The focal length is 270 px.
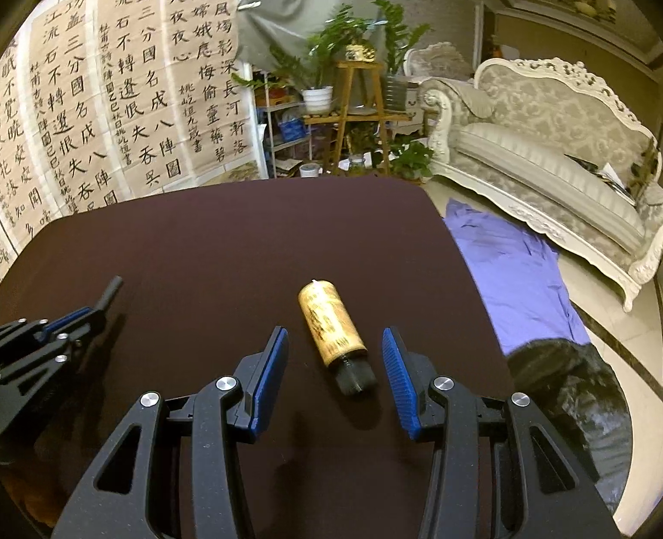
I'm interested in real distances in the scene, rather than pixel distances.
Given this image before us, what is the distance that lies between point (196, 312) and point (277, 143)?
1.447 metres

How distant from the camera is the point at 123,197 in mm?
803

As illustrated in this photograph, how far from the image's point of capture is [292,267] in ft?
0.667

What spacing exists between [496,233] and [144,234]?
1.468m

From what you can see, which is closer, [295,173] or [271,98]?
[271,98]

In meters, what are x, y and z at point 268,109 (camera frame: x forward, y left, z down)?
(1.173, 0.331, -0.829)

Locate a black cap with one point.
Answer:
(354, 374)

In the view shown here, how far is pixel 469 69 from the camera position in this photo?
2631 millimetres

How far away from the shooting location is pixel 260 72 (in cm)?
101.0

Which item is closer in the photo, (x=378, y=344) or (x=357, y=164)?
(x=378, y=344)

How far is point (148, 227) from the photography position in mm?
256

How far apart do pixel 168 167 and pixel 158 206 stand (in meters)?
0.801

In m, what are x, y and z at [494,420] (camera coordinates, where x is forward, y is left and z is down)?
(0.061, -0.050, 0.047)

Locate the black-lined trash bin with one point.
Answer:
(563, 377)

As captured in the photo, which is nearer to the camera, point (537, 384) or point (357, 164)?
point (537, 384)

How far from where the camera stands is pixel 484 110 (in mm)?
1319

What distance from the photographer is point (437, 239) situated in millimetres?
225

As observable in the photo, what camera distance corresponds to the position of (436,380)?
77 mm

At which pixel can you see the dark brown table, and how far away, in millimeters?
[207, 240], 231 millimeters

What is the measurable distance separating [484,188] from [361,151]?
0.739m
